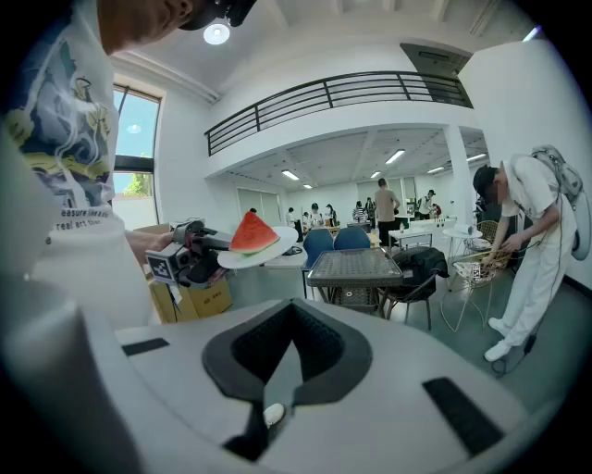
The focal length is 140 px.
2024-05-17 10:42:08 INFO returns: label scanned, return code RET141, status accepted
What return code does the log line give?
The return code is RET141.
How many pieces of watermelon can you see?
You can see one piece of watermelon.
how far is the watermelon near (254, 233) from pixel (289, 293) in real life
1.94m
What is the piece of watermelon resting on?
The piece of watermelon is on a white plate.
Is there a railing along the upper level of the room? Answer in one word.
Yes
